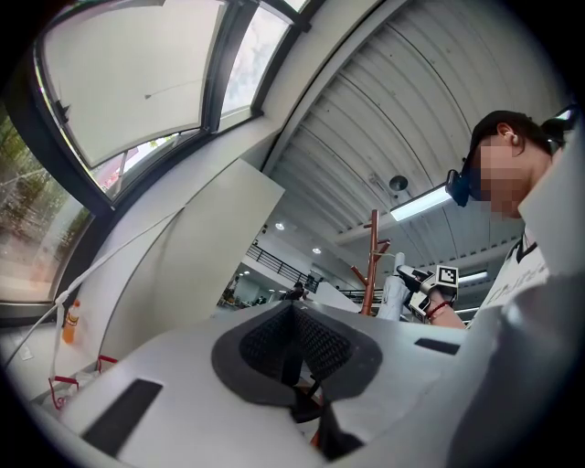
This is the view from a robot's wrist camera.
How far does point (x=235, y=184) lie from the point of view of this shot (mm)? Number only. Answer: 813
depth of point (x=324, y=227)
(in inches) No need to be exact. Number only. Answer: 107
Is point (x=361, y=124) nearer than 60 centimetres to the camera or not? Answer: no
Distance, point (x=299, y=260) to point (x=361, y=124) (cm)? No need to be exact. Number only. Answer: 525
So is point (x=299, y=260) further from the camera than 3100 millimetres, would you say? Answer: yes
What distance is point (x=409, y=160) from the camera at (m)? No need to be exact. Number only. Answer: 1.20
